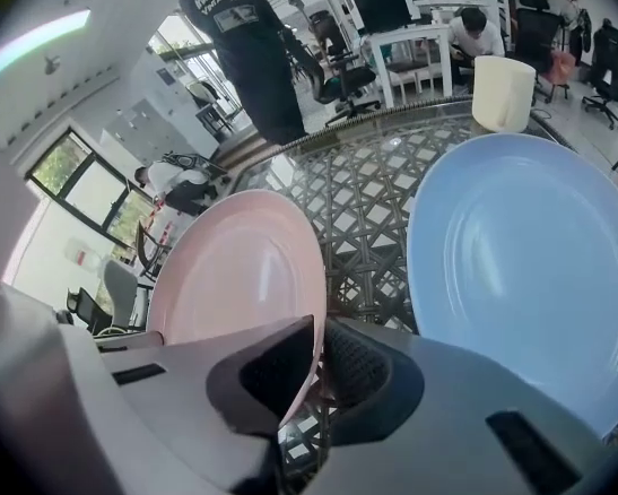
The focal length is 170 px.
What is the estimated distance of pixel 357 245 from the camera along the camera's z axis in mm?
177

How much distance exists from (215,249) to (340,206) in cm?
15.6

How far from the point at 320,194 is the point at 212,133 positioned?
13.666 ft

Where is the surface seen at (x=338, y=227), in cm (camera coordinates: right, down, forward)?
(3.5, -2.3, 19.9)

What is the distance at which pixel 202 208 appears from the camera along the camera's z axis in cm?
192.2

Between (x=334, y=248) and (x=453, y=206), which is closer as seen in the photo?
(x=453, y=206)

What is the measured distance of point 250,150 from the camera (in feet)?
7.12

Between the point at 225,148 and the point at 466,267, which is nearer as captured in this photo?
the point at 466,267

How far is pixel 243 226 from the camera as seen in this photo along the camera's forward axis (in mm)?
161

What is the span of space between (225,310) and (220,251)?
0.06 metres

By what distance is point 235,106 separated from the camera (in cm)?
387.6

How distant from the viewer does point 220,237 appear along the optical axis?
0.559 ft

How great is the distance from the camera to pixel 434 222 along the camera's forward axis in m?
0.11

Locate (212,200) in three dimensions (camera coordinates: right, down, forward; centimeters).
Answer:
(-132.8, -62.6, 214.8)

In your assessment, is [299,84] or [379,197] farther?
[299,84]

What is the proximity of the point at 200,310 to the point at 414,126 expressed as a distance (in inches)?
15.18

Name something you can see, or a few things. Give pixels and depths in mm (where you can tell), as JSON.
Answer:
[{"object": "blue plate", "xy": [527, 266]}, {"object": "pink plate", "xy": [242, 278], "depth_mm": 155}]

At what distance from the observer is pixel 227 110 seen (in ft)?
11.84
